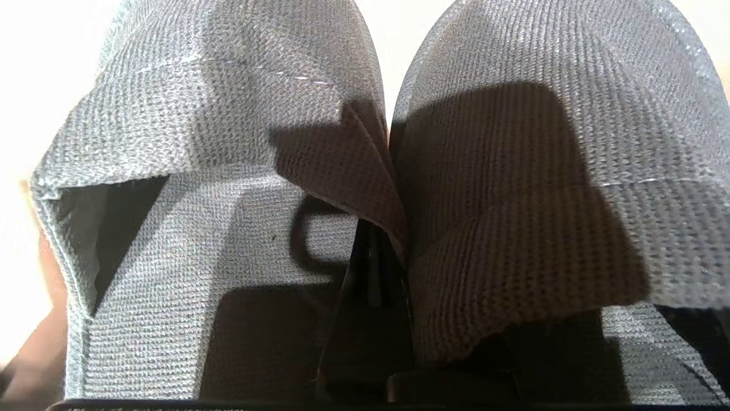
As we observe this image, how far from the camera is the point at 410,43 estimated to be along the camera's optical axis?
0.420m

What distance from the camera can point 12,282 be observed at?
51.1 centimetres

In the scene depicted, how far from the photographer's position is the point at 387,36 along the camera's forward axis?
16.45 inches

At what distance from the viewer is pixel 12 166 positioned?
458 mm

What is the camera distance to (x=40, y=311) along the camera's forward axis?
1.730ft

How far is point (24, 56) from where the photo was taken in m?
0.416

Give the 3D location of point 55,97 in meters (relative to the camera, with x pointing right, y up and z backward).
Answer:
(-0.371, 0.128, -0.432)

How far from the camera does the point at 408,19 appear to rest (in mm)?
414

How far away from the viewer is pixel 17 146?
1.477 feet

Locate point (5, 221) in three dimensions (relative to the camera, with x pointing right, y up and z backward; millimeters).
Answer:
(-478, -20, -481)

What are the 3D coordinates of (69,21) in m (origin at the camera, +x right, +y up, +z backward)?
(-0.331, 0.204, -0.405)

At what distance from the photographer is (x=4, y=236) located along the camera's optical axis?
1.602ft
